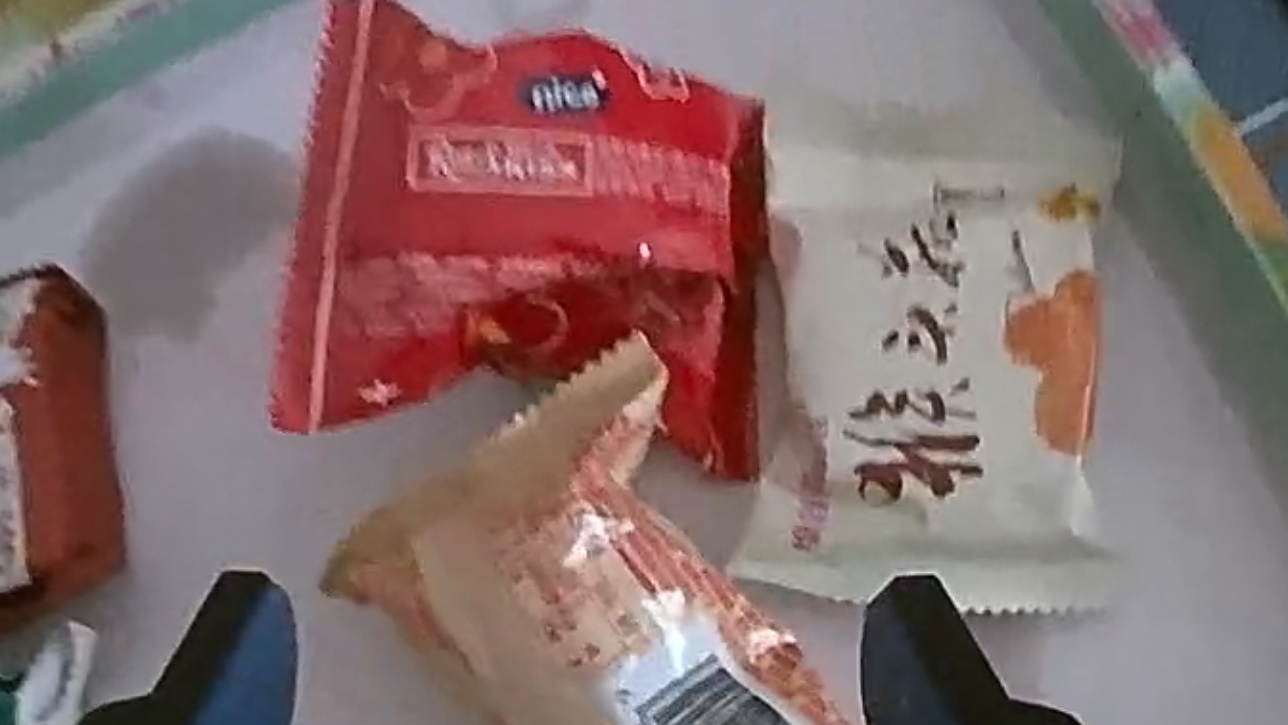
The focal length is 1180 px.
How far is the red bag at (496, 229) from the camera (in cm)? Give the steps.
Real size ≈ 7.5 cm
Endpoints: (300, 209), (761, 258)
Size in the image = √((761 - 300)² + (258 - 209)²) = 464 px
Distance = focal length · real size / size in the image = 1180 · 7.5 / 464 = 19.1 cm
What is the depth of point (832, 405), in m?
0.183
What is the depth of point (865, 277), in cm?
19.0
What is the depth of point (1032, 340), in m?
0.179
